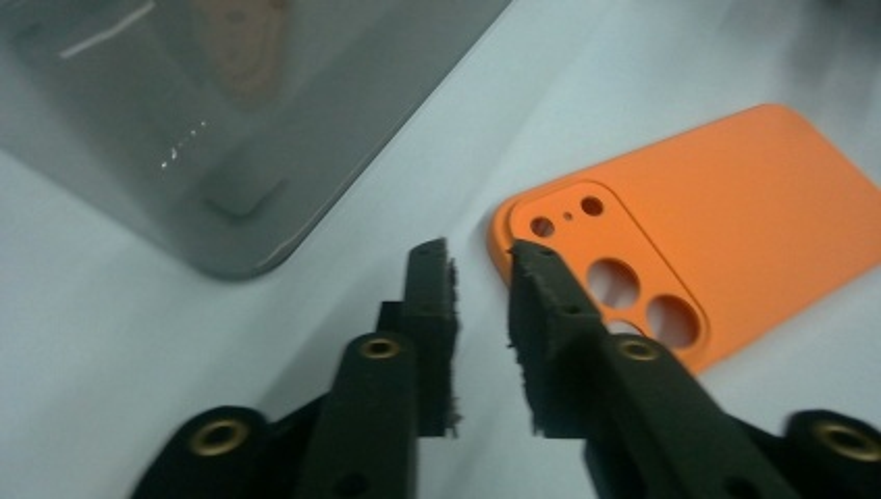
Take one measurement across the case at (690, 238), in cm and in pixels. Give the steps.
Physical size ≈ 8.0 cm
Edges: (656, 144), (733, 353)
Size in the image = √((733 − 656)² + (353 − 144)²) = 223 px
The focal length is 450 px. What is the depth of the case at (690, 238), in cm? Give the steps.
Depth = focal length × physical size / size in the image = 450 × 8.0 / 223 = 16.1 cm
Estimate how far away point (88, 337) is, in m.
0.129
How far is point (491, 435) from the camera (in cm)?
13.0
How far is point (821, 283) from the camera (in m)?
0.153
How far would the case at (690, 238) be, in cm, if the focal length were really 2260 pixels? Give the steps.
Depth = focal length × physical size / size in the image = 2260 × 8.0 / 223 = 81.1 cm
